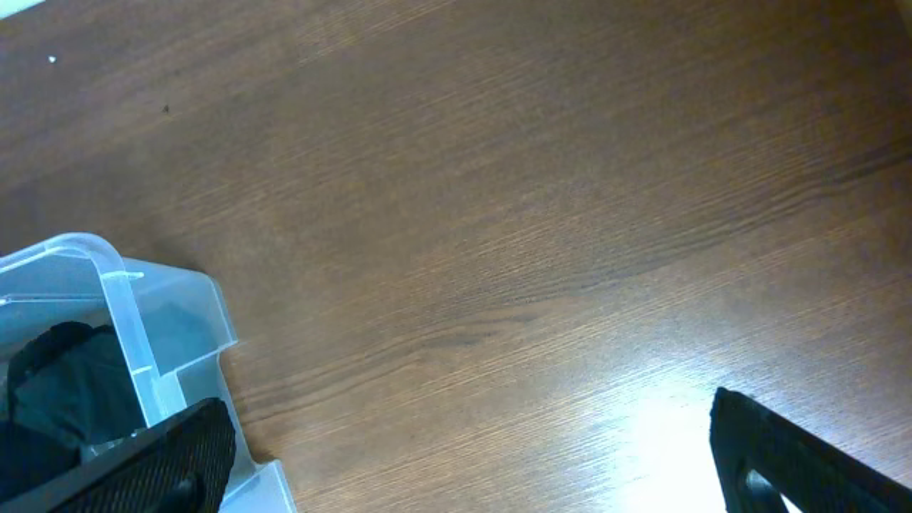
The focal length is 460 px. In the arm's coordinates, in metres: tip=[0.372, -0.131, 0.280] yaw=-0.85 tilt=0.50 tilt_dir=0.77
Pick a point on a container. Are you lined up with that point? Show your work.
Container: at (67, 278)
Where the gripper would land: (462, 321)
Error right in the picture ≈ -0.268 m
Error up in the picture ≈ 0.032 m
Picture right, in the arm's axes = (cos(yaw), sin(yaw)) = (cos(-0.85), sin(-0.85)) = (0.660, -0.751)
Picture up, in the arm's axes = (-sin(yaw), cos(yaw)) = (0.751, 0.660)
Move = error right × picture right + error up × picture up = -0.268 × (0.660, -0.751) + 0.032 × (0.751, 0.660) = (-0.153, 0.222) m
Target = tip + move = (0.372, -0.131) + (-0.153, 0.222) = (0.219, 0.091) m
Length of the move = √((-0.153)² + 0.222²) = 0.270 m
Lined up (within 0.02 m)? 0.270 ≥ 0.02, so no
